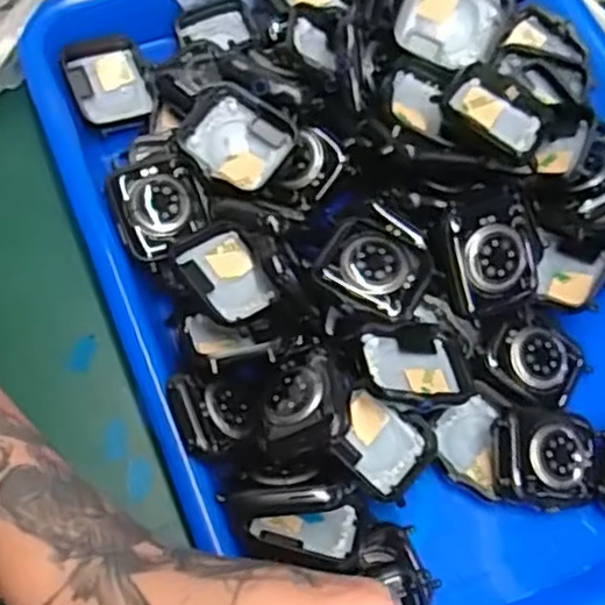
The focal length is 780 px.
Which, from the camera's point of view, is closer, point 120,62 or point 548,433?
point 548,433

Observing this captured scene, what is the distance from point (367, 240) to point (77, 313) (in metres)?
0.126

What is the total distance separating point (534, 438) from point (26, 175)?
247 mm

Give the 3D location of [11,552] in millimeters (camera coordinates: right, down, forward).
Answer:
(-78, 66, 196)

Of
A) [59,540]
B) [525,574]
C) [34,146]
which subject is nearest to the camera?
[59,540]

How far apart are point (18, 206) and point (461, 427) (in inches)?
8.57

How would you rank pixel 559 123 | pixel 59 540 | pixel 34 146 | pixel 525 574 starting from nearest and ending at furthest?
1. pixel 59 540
2. pixel 525 574
3. pixel 559 123
4. pixel 34 146

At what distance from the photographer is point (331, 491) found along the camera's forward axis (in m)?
0.269

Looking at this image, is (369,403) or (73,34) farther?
(73,34)

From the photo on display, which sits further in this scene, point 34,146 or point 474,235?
point 34,146

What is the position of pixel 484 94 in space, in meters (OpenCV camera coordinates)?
(0.073, -0.082, 0.340)

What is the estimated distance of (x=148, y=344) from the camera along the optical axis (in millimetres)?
321

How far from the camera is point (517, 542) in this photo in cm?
30.2

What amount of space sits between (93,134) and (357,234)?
135 mm

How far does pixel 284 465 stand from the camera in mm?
279

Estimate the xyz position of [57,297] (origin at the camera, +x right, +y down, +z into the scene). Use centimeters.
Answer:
(-10.7, -0.1, 33.7)

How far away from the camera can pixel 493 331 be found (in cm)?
31.7

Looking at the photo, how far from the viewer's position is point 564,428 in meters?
0.303

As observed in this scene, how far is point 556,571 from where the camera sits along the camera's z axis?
0.976ft

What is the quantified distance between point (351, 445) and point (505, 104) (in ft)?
0.510

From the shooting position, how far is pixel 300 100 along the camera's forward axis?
1.093 ft

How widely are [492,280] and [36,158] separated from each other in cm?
20.9

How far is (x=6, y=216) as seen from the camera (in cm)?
35.3
